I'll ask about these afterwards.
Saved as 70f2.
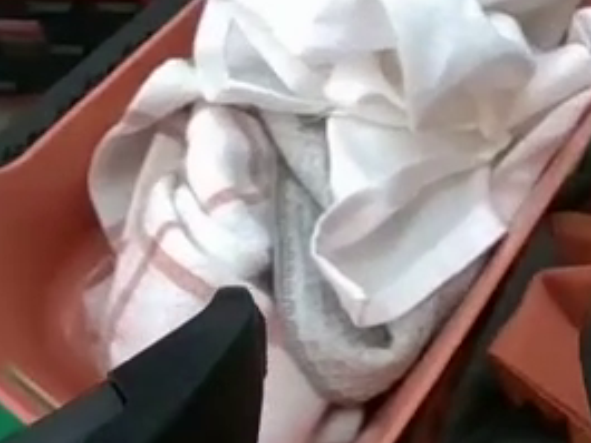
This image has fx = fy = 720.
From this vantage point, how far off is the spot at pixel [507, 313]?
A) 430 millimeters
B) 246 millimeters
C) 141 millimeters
B
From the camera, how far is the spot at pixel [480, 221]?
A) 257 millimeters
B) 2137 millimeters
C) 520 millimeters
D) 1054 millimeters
A
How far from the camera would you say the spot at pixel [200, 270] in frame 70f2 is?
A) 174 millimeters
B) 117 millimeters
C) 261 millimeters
C
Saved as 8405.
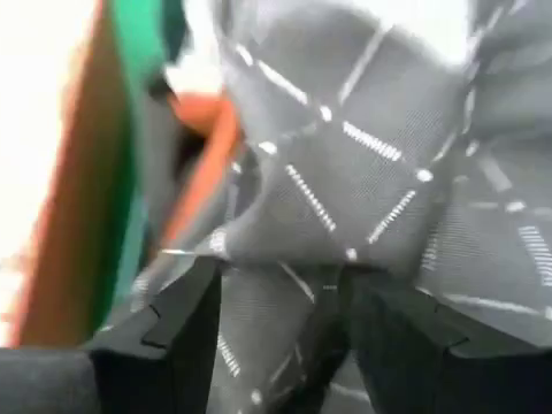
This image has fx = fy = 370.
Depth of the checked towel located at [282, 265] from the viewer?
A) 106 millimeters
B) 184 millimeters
A
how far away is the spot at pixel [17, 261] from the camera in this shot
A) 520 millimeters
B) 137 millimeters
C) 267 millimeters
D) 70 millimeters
B
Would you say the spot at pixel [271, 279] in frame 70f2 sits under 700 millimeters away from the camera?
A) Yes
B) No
A
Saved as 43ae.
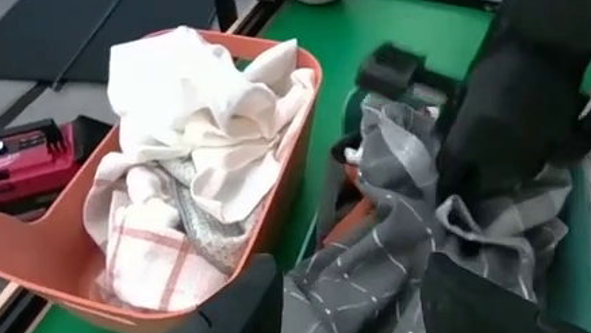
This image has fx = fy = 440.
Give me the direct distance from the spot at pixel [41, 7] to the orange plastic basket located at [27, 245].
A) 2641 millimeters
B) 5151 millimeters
A
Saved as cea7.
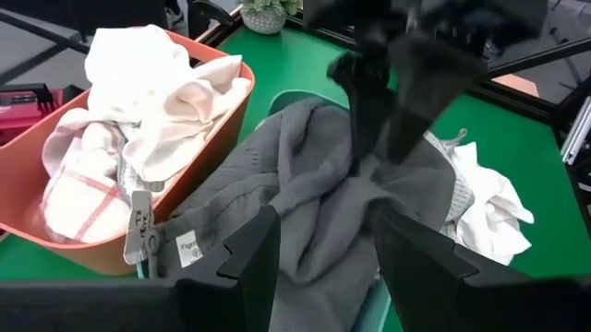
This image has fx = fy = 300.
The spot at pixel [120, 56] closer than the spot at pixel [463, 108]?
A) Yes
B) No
A
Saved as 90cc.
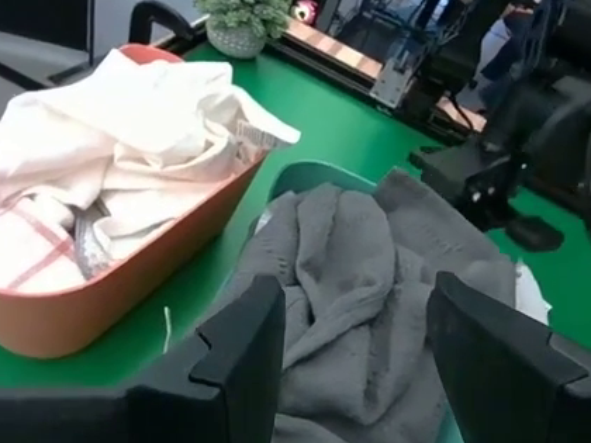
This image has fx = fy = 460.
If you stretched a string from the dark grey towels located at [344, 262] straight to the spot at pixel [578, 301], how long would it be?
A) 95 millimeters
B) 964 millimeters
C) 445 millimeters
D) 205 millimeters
C
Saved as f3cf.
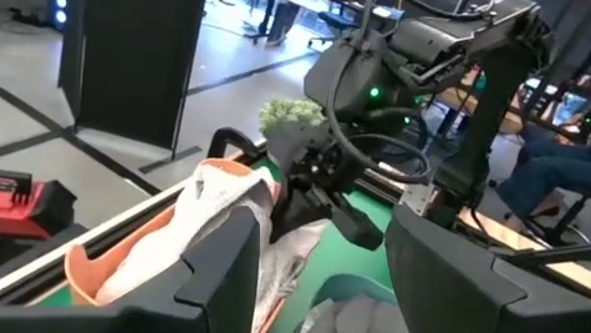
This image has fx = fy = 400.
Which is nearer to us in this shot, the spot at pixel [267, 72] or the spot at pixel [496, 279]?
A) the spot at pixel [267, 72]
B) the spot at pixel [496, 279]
B
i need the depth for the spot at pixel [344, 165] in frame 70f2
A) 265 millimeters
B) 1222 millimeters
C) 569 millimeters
A
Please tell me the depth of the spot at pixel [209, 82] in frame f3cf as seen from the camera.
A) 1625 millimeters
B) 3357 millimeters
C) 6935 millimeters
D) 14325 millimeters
B
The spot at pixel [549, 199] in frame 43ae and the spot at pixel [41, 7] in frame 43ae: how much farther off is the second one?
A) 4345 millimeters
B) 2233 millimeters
B
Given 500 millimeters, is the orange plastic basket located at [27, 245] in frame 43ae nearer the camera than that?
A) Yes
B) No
A
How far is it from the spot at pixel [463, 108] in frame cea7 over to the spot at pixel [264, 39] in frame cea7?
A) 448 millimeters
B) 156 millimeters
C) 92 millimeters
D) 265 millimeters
A
